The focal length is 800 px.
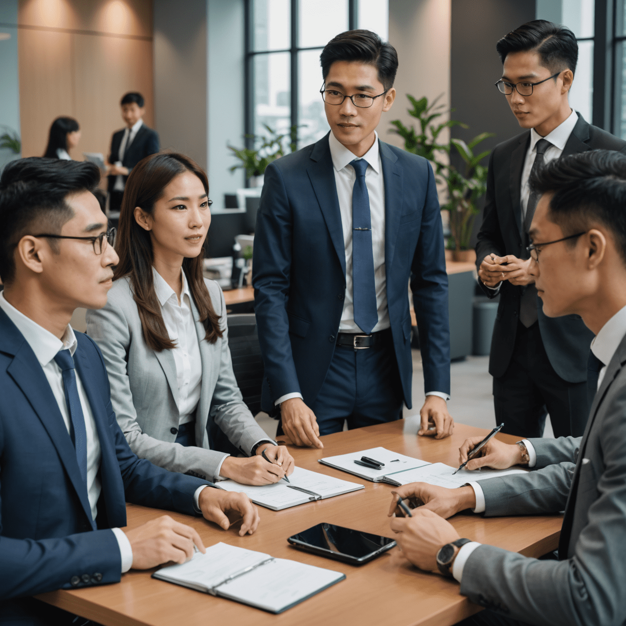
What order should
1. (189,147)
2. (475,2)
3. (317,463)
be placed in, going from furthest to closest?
(189,147) > (475,2) > (317,463)

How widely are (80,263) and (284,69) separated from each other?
11.1 m

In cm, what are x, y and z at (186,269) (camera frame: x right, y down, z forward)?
(-39, -13, 244)

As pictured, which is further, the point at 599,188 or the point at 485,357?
the point at 485,357

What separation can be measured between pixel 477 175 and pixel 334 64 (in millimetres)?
5455

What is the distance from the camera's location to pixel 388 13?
9.92 m

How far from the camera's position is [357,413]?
8.51 feet

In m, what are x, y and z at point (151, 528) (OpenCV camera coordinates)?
(-0.31, 0.41, 1.52)

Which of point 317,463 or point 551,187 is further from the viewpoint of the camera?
point 317,463

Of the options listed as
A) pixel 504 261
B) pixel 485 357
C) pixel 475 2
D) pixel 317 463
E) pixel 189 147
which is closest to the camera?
pixel 317 463

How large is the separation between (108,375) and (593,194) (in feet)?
4.26

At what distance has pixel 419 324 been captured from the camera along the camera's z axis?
267 cm

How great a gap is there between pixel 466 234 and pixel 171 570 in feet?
21.1

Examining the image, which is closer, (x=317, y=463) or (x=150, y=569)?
(x=150, y=569)

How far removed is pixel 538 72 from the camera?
270cm

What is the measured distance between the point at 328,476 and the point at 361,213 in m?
0.91

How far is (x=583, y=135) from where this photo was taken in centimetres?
276

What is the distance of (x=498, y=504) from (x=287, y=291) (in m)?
1.08

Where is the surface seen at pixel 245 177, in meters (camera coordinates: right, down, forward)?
(-1.09, -2.18, 12.81)

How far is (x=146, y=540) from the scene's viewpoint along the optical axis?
4.88 feet

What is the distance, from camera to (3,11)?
806cm

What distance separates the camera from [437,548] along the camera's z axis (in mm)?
1479

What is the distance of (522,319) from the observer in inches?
108
